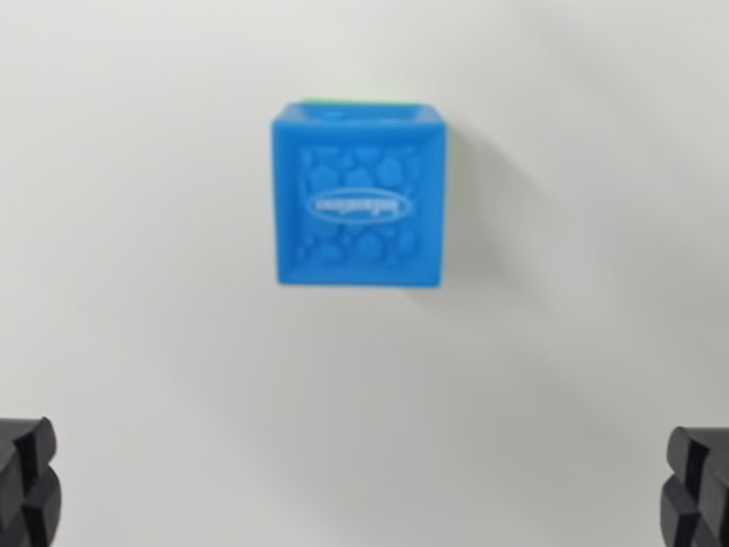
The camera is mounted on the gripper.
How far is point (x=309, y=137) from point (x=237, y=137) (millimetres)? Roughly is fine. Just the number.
112
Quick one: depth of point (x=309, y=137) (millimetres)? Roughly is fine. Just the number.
231
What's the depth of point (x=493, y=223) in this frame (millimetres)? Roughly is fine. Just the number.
344
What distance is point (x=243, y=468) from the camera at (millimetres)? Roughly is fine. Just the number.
384
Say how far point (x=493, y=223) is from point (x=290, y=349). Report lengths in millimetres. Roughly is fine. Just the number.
112
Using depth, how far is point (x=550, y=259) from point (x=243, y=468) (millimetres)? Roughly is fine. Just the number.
180
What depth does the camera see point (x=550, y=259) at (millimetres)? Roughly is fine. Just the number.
350
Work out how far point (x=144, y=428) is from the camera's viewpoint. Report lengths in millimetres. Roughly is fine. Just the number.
378
